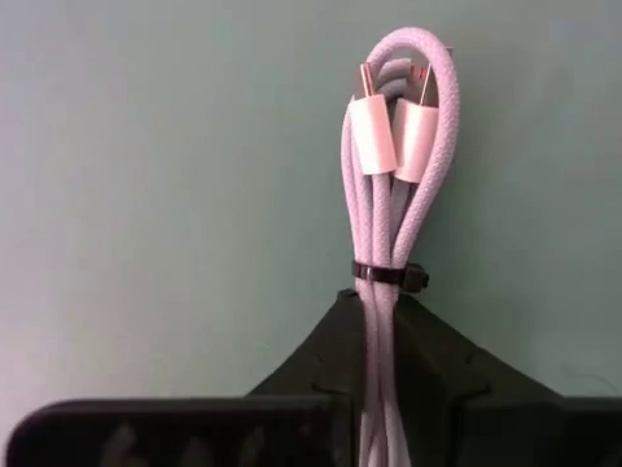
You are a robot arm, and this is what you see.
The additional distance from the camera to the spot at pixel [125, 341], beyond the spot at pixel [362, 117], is 39 mm.
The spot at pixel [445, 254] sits 100 mm from the camera.
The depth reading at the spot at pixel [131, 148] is 119 mm.
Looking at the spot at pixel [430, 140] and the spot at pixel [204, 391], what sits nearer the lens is the spot at pixel [430, 140].
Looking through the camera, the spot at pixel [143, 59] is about 114 mm away.
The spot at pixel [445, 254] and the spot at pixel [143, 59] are 94 mm apart.
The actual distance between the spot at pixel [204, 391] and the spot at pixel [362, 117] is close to 90 mm.
